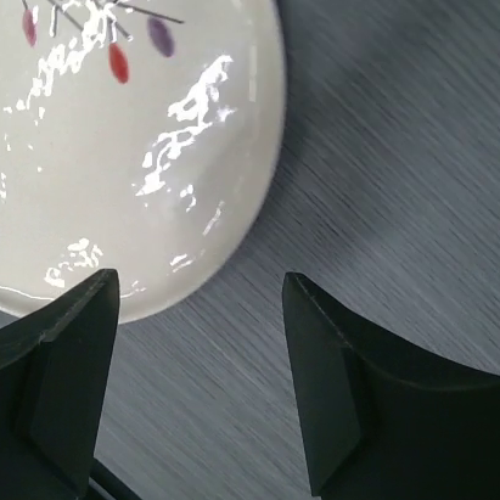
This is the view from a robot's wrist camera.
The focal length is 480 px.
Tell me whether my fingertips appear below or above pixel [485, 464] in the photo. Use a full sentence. The fingertips appear above pixel [485, 464] in the photo.
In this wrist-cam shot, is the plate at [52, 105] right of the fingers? No.
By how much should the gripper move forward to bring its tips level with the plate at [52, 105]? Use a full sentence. Ignoring sideways offset, the plate at [52, 105] is ahead of the fingertips along the gripper's axis by 7.9 cm.
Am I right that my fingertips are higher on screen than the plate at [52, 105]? No.
